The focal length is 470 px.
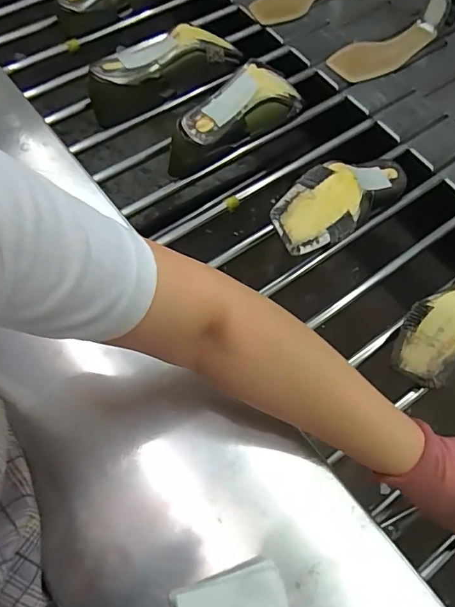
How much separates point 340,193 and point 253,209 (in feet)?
1.012

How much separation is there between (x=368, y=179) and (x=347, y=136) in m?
0.152

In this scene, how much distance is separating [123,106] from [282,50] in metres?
0.268

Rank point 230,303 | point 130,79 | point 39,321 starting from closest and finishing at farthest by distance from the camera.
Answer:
1. point 39,321
2. point 230,303
3. point 130,79

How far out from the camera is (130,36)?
0.746m

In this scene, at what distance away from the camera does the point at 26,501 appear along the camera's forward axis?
0.358m

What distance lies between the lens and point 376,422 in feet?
1.223

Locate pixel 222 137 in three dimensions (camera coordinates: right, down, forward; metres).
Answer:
(-0.006, -0.210, 0.613)

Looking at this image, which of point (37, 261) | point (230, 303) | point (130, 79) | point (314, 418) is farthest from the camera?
point (130, 79)

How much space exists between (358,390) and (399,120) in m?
0.474

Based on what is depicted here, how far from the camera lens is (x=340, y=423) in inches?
14.87

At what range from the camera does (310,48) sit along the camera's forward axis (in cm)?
75.0

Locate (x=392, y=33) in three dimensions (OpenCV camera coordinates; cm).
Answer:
(26.4, -43.1, 77.6)

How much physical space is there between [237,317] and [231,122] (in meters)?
0.350

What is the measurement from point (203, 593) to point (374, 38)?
2.657 ft

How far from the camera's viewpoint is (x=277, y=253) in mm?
856

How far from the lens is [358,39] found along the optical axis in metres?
0.763

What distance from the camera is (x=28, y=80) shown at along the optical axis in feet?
2.291

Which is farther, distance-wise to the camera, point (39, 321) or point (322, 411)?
point (322, 411)

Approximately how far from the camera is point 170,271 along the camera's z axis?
0.335 m

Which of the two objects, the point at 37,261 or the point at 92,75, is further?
the point at 92,75

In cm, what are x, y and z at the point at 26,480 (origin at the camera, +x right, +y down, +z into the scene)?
(-16.3, 14.3, 37.8)
